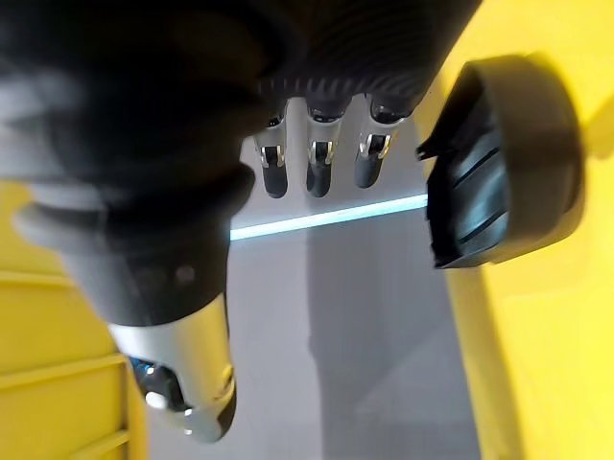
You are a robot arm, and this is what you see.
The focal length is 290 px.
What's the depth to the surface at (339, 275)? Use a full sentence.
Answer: The surface at (339, 275) has a depth from the camera of 85 centimeters.
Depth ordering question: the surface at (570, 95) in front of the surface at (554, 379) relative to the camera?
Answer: yes
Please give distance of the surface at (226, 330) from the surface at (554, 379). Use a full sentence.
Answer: Going straight from the surface at (226, 330) to the surface at (554, 379) covers 34 centimeters.
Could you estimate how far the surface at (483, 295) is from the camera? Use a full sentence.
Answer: The estimated depth of the surface at (483, 295) from the camera is 40 centimeters.
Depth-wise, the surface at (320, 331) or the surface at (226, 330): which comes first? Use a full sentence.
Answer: Of the surface at (320, 331) and the surface at (226, 330), the shallower in depth is the surface at (226, 330).
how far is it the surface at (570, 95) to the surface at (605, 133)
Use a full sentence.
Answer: The surface at (570, 95) and the surface at (605, 133) sit about 5 centimeters from each other.
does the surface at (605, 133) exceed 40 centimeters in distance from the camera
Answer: no
